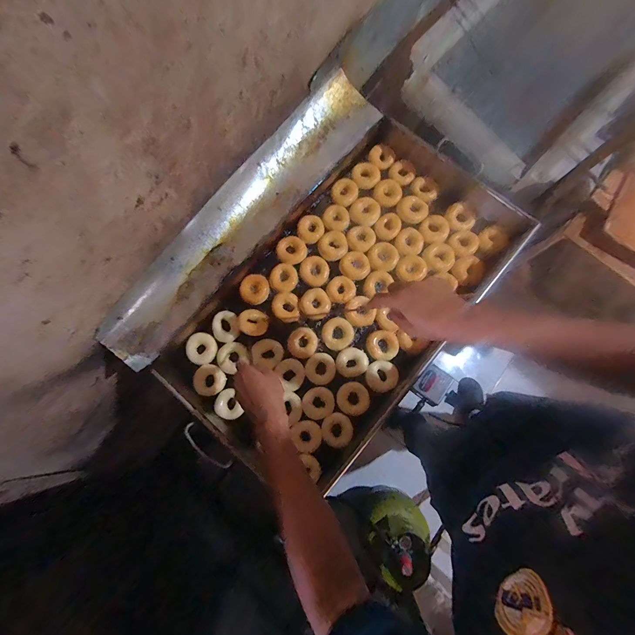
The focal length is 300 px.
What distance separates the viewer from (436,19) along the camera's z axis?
814 mm

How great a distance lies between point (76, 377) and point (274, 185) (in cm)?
62.5

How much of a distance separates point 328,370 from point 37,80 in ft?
2.115

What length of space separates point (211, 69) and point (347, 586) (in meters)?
0.762

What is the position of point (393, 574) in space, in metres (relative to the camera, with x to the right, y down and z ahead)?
(0.246, 0.837, 0.987)

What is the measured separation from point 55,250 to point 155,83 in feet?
0.902

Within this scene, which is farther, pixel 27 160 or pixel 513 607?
pixel 27 160

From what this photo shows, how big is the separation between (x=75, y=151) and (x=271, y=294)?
0.458 meters

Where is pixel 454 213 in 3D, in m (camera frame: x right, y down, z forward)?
(0.366, -0.279, 0.809)

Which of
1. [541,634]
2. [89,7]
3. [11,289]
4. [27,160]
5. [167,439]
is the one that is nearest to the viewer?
[541,634]

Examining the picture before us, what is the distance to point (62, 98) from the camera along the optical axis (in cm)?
33.4

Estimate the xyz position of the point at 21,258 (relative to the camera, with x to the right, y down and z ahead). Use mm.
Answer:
(-399, -80, 408)

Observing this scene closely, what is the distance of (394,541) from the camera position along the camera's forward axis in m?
1.025

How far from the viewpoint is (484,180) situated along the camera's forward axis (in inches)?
33.28

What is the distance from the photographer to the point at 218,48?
17.75 inches

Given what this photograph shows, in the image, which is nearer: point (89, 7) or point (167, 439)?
point (89, 7)

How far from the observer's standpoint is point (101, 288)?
569 mm

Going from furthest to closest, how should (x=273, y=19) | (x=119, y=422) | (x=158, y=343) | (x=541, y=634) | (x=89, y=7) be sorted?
(x=119, y=422)
(x=158, y=343)
(x=273, y=19)
(x=89, y=7)
(x=541, y=634)

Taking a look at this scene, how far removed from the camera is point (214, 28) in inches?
16.83

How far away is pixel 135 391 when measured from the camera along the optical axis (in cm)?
96.5

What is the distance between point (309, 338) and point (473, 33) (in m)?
0.987

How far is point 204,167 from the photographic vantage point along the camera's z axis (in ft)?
1.883

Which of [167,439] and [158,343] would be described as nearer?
[158,343]
